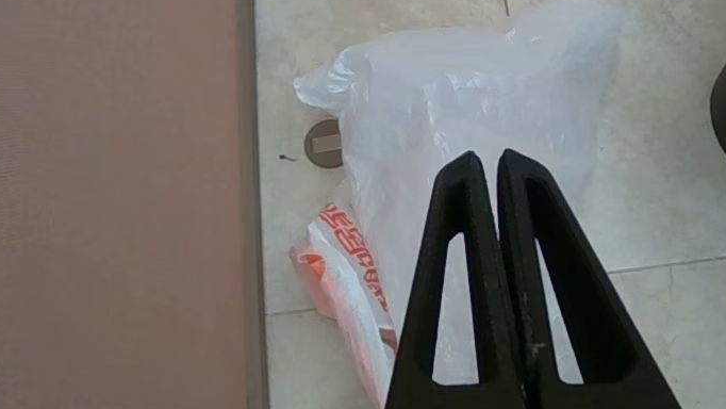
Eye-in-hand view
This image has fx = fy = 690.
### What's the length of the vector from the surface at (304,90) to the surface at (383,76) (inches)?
About 3.8in, straight-line.

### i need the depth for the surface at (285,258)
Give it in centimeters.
The camera is 72.7cm from the surface at (285,258).

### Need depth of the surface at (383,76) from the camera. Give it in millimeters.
The camera is 613mm from the surface at (383,76).

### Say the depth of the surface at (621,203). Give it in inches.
Estimated at 28.2in.

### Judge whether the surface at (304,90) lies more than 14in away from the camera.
Yes

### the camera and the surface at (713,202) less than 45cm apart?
No

